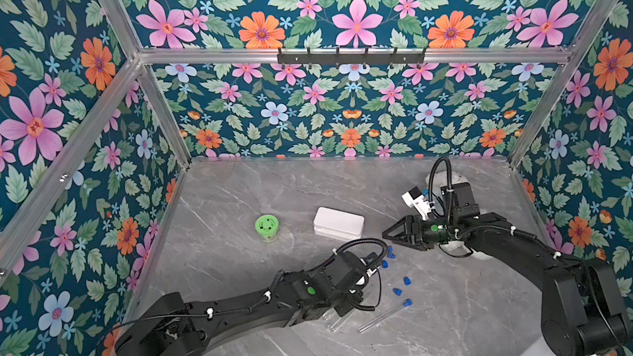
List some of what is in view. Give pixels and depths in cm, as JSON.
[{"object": "green lidded small jar", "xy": [266, 226], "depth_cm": 99.3}, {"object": "black hook rail", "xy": [394, 56], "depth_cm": 93.4}]
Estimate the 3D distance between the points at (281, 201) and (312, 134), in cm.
25.7
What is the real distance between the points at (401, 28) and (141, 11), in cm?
66.6
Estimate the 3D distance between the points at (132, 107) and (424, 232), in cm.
86.1
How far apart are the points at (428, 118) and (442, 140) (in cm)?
10.8
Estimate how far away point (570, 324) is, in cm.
46.0
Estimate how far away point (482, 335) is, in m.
0.855
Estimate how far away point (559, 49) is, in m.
0.942
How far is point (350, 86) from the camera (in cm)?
105.1
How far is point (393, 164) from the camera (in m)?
1.218
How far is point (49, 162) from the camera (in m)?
0.686
